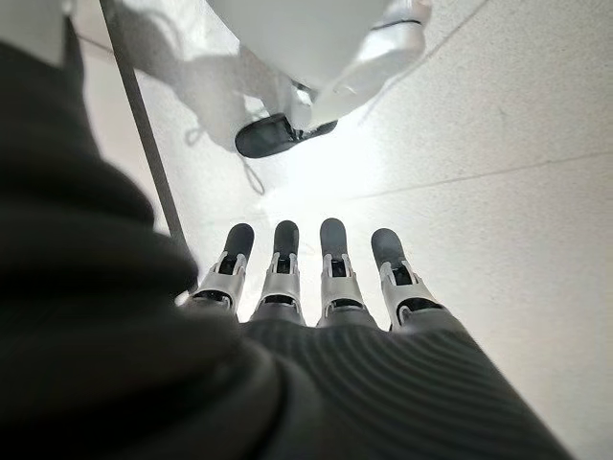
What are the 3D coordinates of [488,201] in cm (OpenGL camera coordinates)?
(39.6, 5.9, -54.5)

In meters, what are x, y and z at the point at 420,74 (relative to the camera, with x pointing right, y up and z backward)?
(0.241, 0.274, -0.492)

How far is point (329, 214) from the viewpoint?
1.776ft

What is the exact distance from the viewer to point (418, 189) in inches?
21.16

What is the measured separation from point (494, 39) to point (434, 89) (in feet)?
0.412

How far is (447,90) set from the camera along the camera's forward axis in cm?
49.9

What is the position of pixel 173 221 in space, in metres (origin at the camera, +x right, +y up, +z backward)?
(-0.199, 0.020, -0.526)

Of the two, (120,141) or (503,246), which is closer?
(120,141)

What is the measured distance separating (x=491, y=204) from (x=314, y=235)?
34.5cm

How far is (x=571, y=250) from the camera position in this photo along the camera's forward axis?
564 millimetres

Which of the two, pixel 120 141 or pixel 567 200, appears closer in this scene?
pixel 120 141

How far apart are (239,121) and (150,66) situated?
16.6cm

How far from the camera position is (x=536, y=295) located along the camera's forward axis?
58.8 cm

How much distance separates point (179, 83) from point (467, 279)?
0.654 meters

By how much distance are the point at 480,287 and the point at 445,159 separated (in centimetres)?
27.2

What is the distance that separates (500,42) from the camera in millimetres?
479

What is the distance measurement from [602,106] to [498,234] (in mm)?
286

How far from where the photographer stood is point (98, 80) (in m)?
0.346

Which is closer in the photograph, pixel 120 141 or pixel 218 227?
pixel 120 141

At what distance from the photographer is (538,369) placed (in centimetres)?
63.1

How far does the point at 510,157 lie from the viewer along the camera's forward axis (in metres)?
0.525
